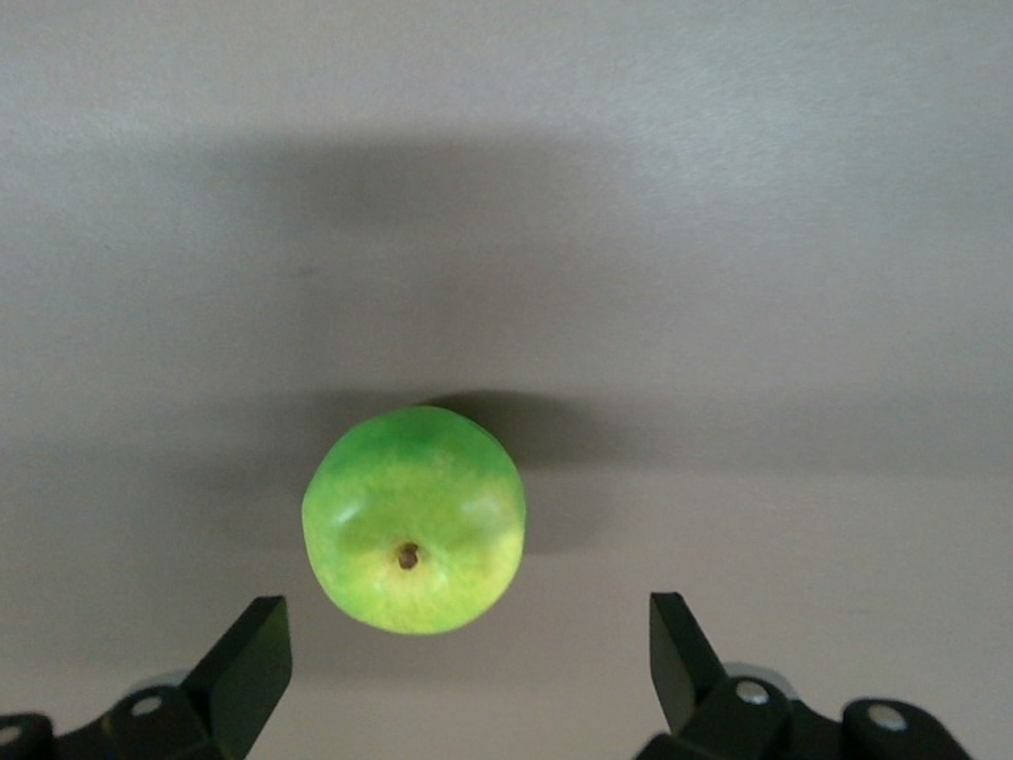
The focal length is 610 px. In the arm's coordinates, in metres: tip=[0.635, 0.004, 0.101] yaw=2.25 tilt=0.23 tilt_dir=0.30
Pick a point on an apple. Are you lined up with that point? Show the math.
Apple: pixel (413, 505)
Going straight down, the gripper lands at: (487, 518)
Offset right in the image ≈ -0.024 m
Offset up in the image ≈ 0.007 m
Image right, in the arm's axes = (cos(yaw), sin(yaw)) = (cos(2.25), sin(2.25)) = (-0.628, 0.778)
Image up, in the arm's axes = (-sin(yaw), cos(yaw)) = (-0.778, -0.628)
Move = offset right × image right + offset up × image up = -0.024 × (-0.628, 0.778) + 0.007 × (-0.778, -0.628) = (0.010, -0.023) m
New position = tip + move = (0.635, 0.004) + (0.010, -0.023) = (0.645, -0.019) m
Length of the move = √(0.010² + (-0.023)²) = 0.025 m
Lined up (within 0.02 m)? 0.025 ≥ 0.02, so no
